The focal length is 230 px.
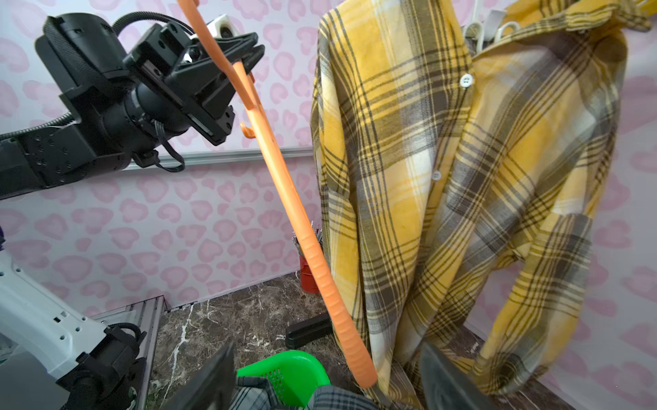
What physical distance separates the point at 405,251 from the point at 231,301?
58.0 centimetres

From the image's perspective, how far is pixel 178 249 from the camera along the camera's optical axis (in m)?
0.693

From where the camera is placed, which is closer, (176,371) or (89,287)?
(176,371)

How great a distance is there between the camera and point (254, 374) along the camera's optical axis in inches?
15.51

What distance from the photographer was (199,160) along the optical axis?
627 millimetres

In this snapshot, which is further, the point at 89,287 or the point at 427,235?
the point at 89,287

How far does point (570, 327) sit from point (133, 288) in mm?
975

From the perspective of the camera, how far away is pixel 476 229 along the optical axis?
356 mm

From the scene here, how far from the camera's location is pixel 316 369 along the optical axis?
15.66 inches

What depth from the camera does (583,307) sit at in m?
0.425

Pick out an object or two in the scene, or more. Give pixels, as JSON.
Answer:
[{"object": "bare orange hanger", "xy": [313, 256]}]

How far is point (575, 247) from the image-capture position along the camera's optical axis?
11.90 inches

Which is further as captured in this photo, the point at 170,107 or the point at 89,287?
the point at 89,287

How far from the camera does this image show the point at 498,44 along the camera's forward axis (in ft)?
0.812

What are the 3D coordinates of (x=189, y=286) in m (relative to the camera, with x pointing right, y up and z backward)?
(-0.438, -0.243, -0.738)

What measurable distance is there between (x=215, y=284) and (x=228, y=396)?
779 mm

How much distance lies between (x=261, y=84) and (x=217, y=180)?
29.9cm

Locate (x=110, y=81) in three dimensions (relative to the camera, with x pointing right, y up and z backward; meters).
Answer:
(-0.223, 0.120, -0.236)
